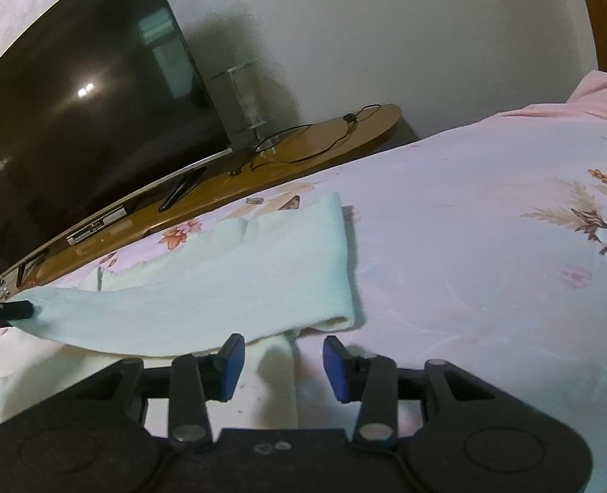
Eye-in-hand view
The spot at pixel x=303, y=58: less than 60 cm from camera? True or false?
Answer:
False
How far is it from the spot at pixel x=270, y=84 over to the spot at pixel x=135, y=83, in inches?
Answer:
Straight line: 16.9 in.
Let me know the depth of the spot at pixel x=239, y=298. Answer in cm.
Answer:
21.7 cm or so.
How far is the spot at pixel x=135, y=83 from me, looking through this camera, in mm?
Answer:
Somewhere near 673 mm.
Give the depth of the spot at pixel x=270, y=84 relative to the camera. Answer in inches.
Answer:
36.6 in, roughly.
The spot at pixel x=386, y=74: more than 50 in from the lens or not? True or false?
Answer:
False
